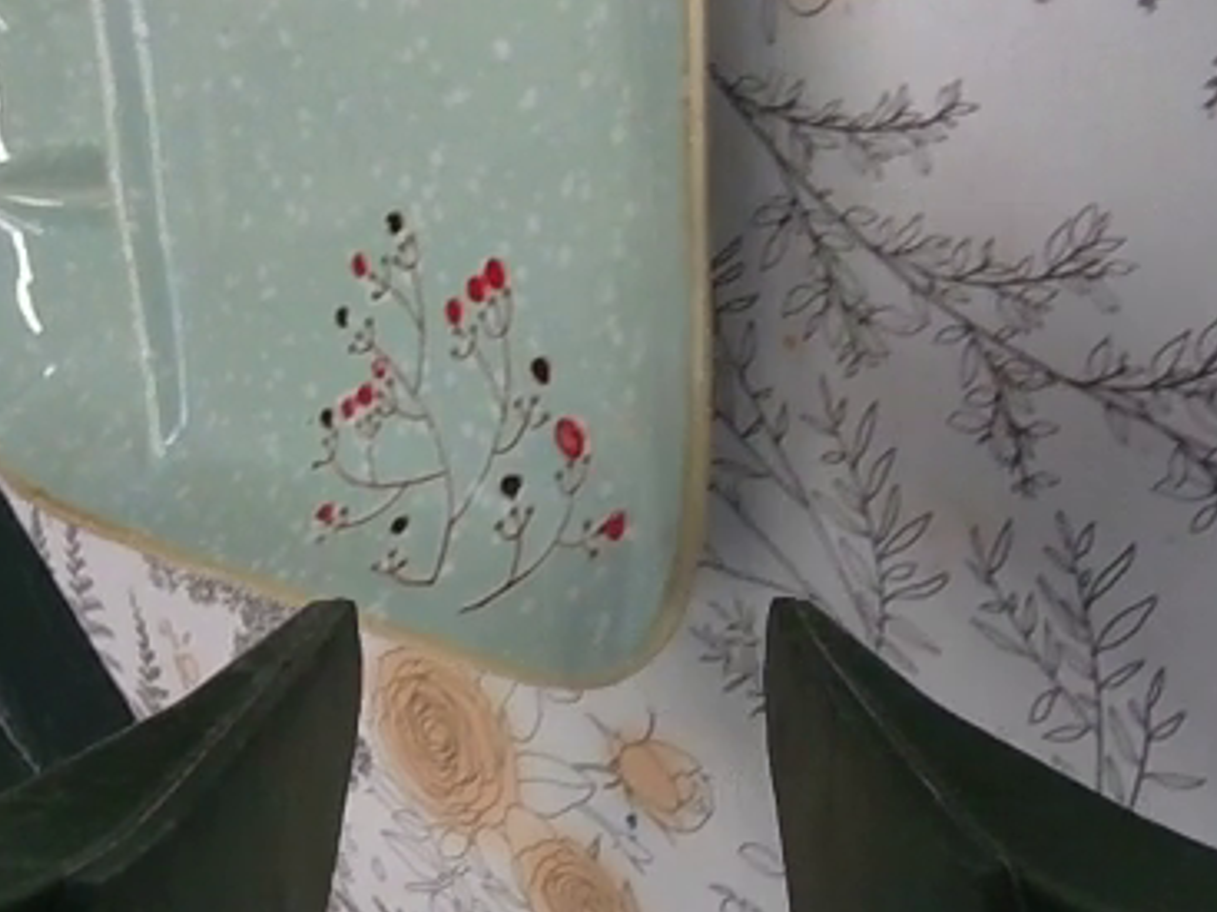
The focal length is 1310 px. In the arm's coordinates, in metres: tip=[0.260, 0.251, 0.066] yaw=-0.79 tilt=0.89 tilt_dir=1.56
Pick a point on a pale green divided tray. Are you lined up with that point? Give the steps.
Pale green divided tray: at (293, 24)
Where the gripper would land if lowered vertically: (795, 523)
Offset right in the image ≈ -0.095 m
Offset up in the image ≈ 0.070 m
Image right, in the arm's axes = (cos(yaw), sin(yaw)) = (cos(-0.79), sin(-0.79)) = (0.704, -0.710)
Image up, in the arm's axes = (-sin(yaw), cos(yaw)) = (0.710, 0.704)
Move = offset right · image right + offset up · image up = -0.095 · (0.704, -0.710) + 0.070 · (0.710, 0.704) = (-0.017, 0.117) m
Target = tip + move = (0.260, 0.251) + (-0.017, 0.117) = (0.243, 0.368) m
Length of the move = √((-0.017)² + 0.117²) = 0.118 m
Lined up (within 0.02 m)? 0.118 ≥ 0.02, so no
